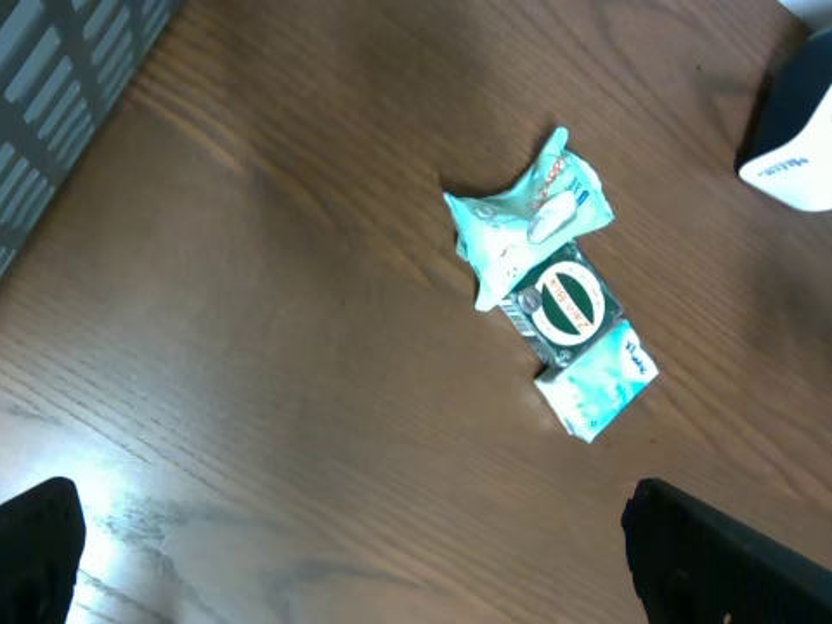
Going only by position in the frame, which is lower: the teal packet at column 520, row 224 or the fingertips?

The fingertips are lower in the frame.

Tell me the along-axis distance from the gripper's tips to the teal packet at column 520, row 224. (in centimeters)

Along the gripper's pointing direction, the teal packet at column 520, row 224 lies ahead of the fingertips by 27.1 cm.

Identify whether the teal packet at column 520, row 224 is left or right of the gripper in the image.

The teal packet at column 520, row 224 lies to the gripper's right.

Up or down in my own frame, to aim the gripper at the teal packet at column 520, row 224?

For pointing at the teal packet at column 520, row 224, the required vertical shift in gripper coordinates is down.

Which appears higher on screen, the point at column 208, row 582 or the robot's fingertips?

In the camera image, the robot's fingertips appear higher than the point at column 208, row 582.

